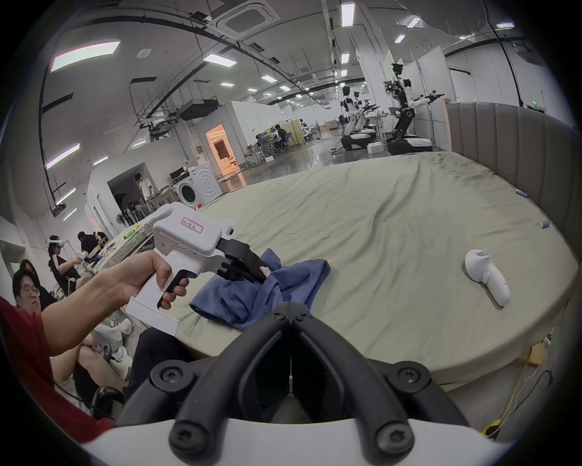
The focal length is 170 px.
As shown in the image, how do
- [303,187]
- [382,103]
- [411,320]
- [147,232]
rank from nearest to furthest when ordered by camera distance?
[411,320] < [303,187] < [147,232] < [382,103]

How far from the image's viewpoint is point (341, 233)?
43.4 cm

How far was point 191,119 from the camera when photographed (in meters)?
5.520

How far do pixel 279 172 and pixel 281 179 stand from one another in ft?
9.643

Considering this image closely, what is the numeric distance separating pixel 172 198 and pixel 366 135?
4.393 meters

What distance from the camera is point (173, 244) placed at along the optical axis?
23.3 centimetres

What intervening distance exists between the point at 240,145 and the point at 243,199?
277.43 inches

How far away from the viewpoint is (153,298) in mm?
186

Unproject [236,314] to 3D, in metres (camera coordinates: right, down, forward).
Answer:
(-0.101, 0.152, 0.290)

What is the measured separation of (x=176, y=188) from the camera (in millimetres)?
2685

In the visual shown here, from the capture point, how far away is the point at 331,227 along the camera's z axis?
46.9 centimetres

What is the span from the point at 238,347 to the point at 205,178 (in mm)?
3300

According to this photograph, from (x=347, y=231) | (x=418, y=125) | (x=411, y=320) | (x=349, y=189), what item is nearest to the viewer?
(x=411, y=320)

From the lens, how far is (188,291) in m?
0.421

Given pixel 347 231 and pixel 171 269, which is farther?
pixel 347 231

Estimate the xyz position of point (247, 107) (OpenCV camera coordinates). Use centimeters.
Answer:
(-196.1, -572.1, 635.1)

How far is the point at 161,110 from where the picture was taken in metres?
4.524

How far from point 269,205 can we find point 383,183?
50.8 cm

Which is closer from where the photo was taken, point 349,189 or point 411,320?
point 411,320

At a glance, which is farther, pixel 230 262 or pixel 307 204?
pixel 307 204

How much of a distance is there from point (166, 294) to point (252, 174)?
5203 mm

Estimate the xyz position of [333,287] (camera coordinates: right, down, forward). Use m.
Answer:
(0.079, 0.101, 0.307)

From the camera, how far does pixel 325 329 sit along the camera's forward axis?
0.257 ft
